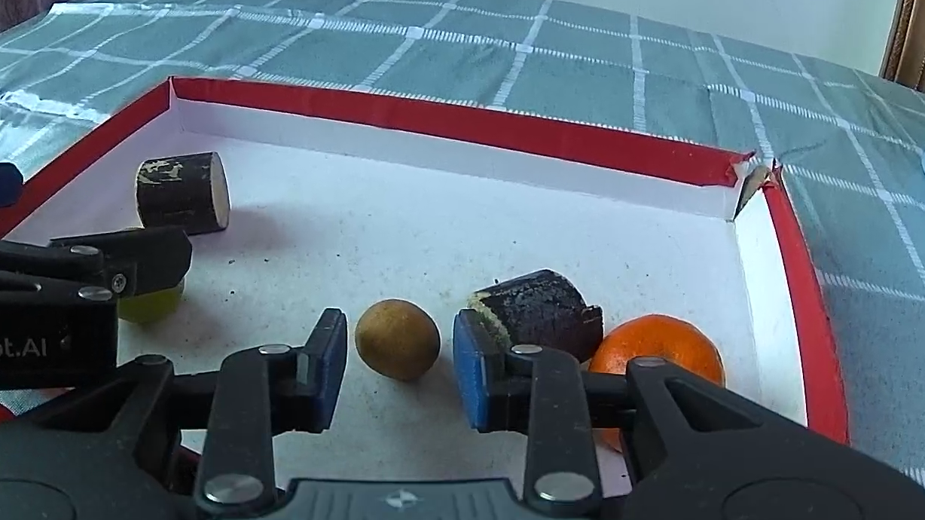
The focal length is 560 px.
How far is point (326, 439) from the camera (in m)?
0.16
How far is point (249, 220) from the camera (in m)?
0.25
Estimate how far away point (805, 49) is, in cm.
79.7
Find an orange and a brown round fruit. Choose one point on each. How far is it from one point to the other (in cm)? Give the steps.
Orange: at (667, 337), depth ≈ 14.8 cm
Brown round fruit: at (395, 333), depth ≈ 16.7 cm
Gap in the image plane ≈ 8.0 cm
Depth gap = 16.7 - 14.8 = 1.9 cm
Distance = sqrt(gap in the image plane^2 + depth gap^2) = sqrt(8.0^2 + 1.9^2) = 8.2 cm
